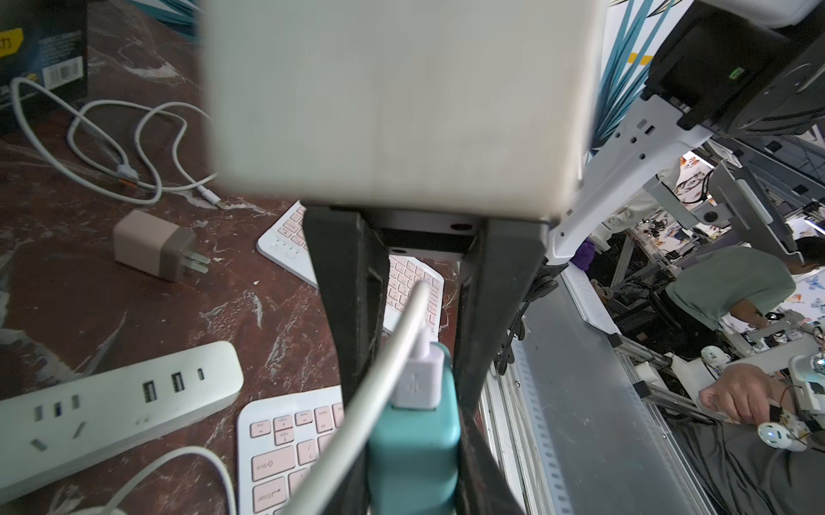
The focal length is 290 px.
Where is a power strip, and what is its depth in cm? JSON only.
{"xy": [190, 387], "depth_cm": 19.4}
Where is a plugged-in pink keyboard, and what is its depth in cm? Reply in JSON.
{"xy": [288, 426], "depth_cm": 23.0}
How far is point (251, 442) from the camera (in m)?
0.21
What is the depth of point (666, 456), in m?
0.56
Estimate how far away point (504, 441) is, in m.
0.36
